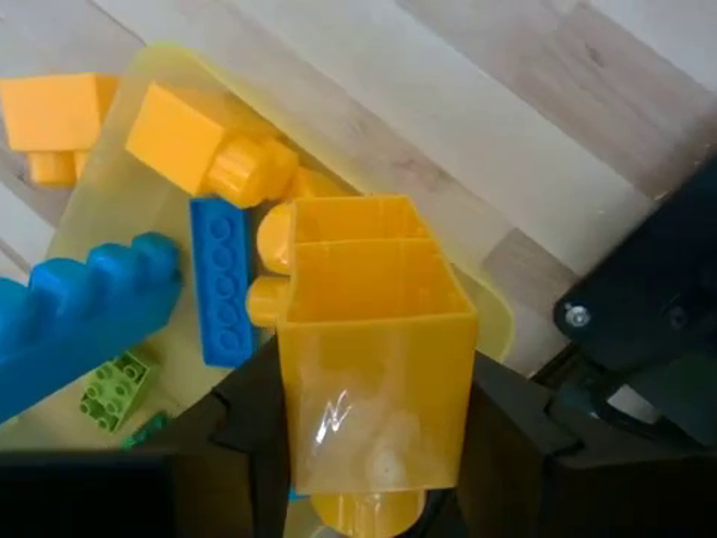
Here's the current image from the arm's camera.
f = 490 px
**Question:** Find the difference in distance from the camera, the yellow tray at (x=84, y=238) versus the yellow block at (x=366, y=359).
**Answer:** 0.166 metres

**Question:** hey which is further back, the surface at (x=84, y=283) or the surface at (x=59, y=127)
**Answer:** the surface at (x=59, y=127)

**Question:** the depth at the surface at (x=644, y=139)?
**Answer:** 0.215 metres

